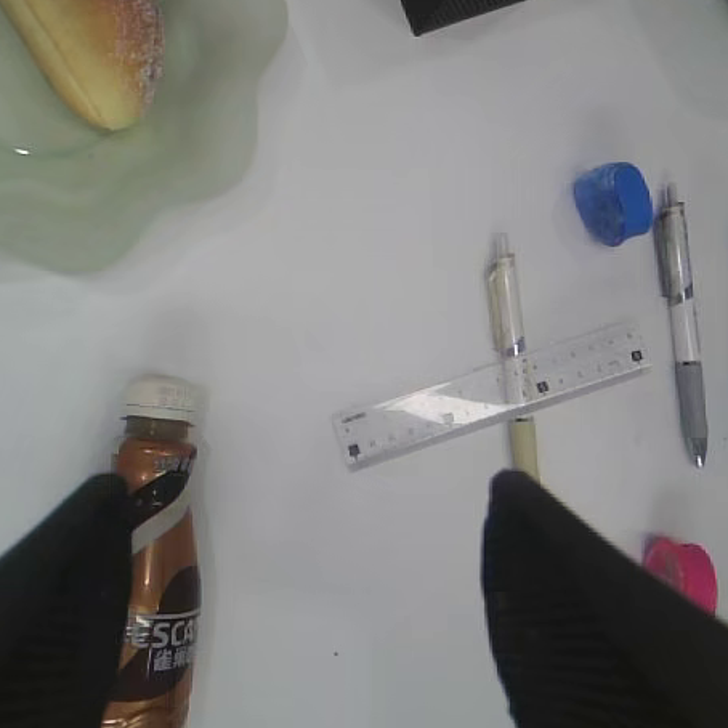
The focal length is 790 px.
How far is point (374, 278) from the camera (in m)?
0.400
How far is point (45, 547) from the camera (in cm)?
9.4
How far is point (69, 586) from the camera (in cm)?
9.1
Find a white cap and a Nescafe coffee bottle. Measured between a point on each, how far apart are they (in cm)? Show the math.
White cap: pixel (159, 396), depth: about 34.4 cm
Nescafe coffee bottle: pixel (149, 701), depth: about 31.7 cm
Difference in the image plane: about 11.9 cm
Depth difference = 34.4 - 31.7 = 2.7 cm
Distance = sqrt(difference in the image plane^2 + depth difference^2) = sqrt(11.9^2 + 2.7^2) = 12.2 cm
